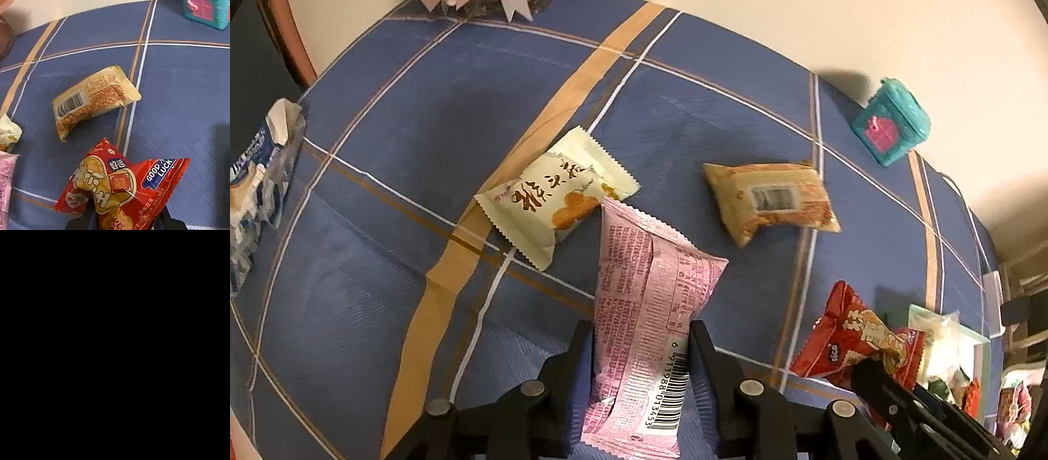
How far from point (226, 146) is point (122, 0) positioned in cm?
34.6

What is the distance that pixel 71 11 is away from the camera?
0.40 m

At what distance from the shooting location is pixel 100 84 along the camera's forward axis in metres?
0.20

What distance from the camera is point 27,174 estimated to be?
216 millimetres

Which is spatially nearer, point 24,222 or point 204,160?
point 204,160

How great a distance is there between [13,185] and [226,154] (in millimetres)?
251

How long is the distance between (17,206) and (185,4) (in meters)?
0.37

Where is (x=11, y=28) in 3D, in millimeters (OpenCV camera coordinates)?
(-286, -258, 450)

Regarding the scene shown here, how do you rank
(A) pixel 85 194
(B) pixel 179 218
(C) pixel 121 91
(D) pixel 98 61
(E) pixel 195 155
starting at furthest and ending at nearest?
(D) pixel 98 61
(C) pixel 121 91
(E) pixel 195 155
(B) pixel 179 218
(A) pixel 85 194

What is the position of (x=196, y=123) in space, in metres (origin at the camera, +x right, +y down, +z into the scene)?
(0.082, 0.006, 0.182)

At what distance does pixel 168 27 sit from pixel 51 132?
0.755 feet

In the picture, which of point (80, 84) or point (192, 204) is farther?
point (80, 84)

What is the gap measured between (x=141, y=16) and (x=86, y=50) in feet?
0.39

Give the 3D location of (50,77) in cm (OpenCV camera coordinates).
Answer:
(-10.3, -6.3, 29.3)

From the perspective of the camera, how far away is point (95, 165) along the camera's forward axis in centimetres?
11.3

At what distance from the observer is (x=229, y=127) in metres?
0.17

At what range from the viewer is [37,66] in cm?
32.6

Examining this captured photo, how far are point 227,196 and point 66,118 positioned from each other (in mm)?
177

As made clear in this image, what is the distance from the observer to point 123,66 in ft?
0.83

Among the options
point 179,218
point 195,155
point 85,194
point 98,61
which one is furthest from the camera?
point 98,61

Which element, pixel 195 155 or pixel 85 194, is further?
pixel 195 155

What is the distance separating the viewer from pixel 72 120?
0.20 metres

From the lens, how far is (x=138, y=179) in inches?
3.94
